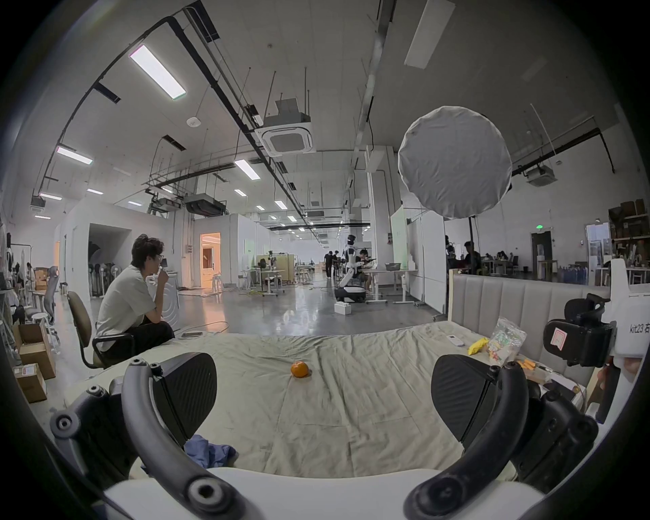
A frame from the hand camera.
Tell me how far into the scene pixel 299,273 sits, measured from the camera. Give it in m. No need to be exact. -> 7.1 m
Distance of pixel 462,189 from the lens? Give it in m. No need to be exact. -> 1.1 m
What's the camera depth reading for pixel 478,359? Give it in m. No need to be exact. -> 0.6 m
I'm trying to tell which is farther from the camera, pixel 202,125 or pixel 338,394. -> Pixel 202,125
